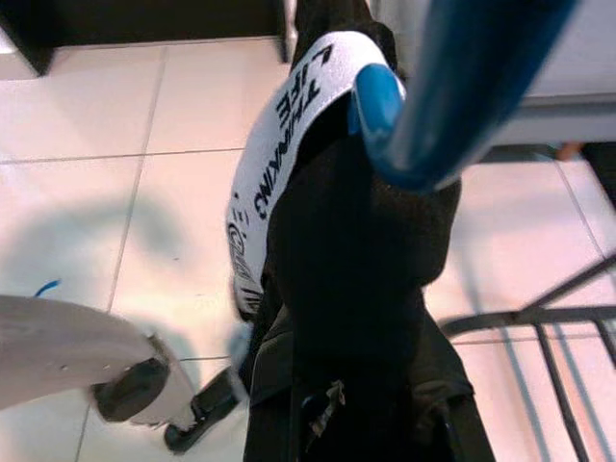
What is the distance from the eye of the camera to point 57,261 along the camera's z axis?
2.802 feet

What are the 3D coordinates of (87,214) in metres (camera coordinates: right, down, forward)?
(-0.527, -0.028, 0.933)

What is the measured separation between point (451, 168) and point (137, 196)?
3.285ft

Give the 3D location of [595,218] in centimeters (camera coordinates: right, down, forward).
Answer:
(63.5, -1.7, 85.8)

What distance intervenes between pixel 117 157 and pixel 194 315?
497 millimetres

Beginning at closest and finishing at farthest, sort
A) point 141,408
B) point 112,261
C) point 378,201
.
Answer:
point 378,201 < point 141,408 < point 112,261

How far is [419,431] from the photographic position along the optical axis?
0.062 metres

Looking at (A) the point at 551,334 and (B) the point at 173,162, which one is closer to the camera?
(A) the point at 551,334

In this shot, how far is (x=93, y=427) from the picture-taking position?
0.683m

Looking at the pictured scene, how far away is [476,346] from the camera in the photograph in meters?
0.724

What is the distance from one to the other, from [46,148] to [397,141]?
3.914 ft

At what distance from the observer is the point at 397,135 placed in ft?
0.215

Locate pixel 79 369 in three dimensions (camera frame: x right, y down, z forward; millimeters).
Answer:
(-209, 132, 357)

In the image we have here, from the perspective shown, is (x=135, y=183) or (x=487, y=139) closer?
(x=487, y=139)

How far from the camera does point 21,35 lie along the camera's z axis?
1093 millimetres

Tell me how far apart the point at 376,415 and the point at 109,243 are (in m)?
0.945

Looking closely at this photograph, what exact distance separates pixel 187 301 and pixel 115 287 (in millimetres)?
158

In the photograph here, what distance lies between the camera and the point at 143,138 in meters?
1.049

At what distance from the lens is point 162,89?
1141mm

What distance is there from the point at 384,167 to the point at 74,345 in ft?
1.198

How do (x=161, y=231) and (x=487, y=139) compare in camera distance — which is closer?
(x=487, y=139)

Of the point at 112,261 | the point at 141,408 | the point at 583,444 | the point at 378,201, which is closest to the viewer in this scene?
the point at 378,201

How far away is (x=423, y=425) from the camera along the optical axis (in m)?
0.062
